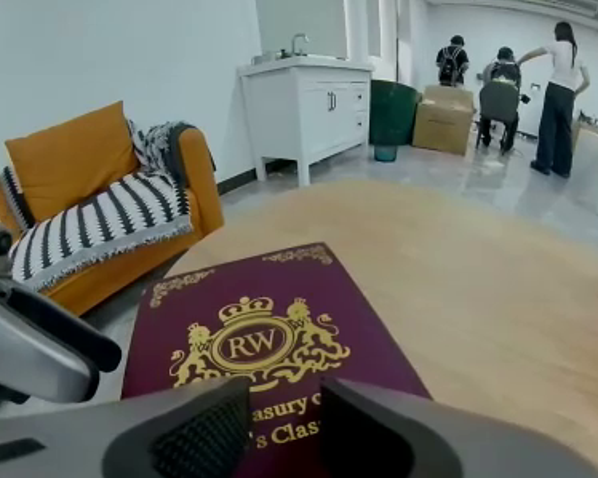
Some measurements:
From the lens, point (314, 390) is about 9.9 cm away.
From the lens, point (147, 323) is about 12.7 cm away.
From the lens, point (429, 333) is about 16.9 cm away.
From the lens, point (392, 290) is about 21.1 cm away.
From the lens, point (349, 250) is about 26.7 cm away.
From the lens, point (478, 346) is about 15.3 cm away.
